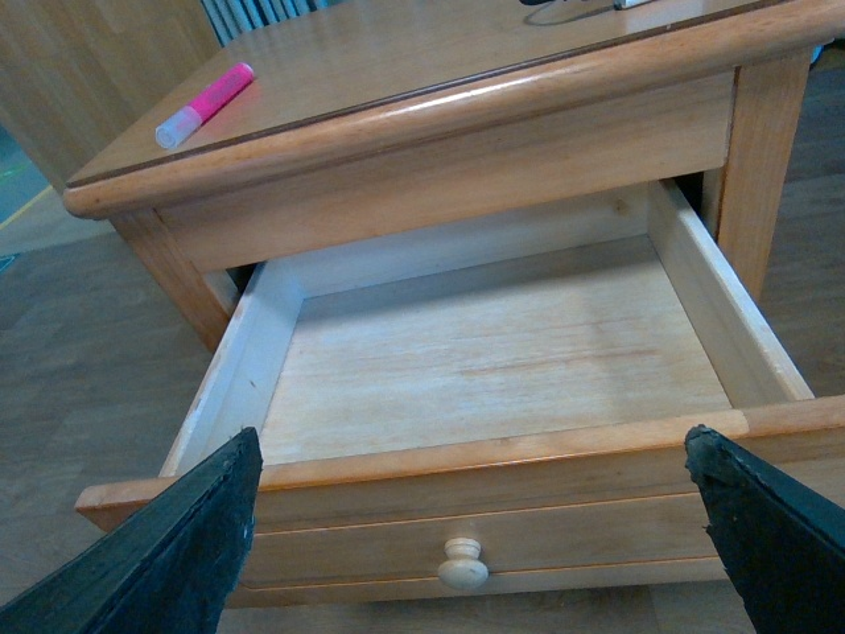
Looking at the wrist camera feed, what's the up/down separation between the pink marker and the gripper's pointing line? [millimeters]
Up by 18 mm.
Looking at the gripper, is the drawer seen at x=491, y=379 off to its left or its right?
Right.
Need the left-right offset of the pink marker wrt the fingertips. [millimeters]
Left by 164 mm.
